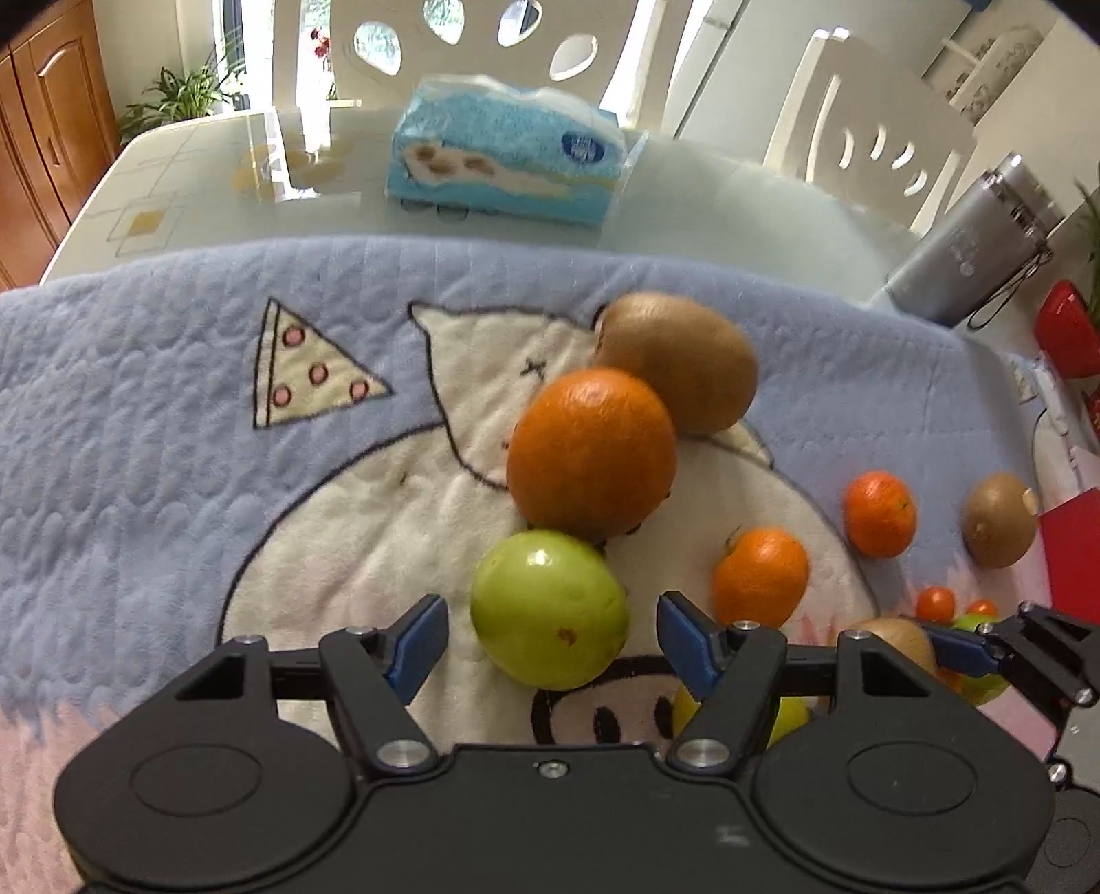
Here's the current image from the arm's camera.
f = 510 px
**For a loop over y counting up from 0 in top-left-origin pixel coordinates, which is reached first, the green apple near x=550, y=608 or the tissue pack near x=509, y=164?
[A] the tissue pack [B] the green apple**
[A] the tissue pack

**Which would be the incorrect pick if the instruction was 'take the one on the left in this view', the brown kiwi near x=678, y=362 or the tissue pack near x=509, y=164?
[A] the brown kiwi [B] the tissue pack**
[A] the brown kiwi

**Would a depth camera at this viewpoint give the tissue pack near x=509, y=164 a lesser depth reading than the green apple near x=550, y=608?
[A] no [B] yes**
[A] no

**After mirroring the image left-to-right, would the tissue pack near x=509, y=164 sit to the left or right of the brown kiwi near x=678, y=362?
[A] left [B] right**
[B] right

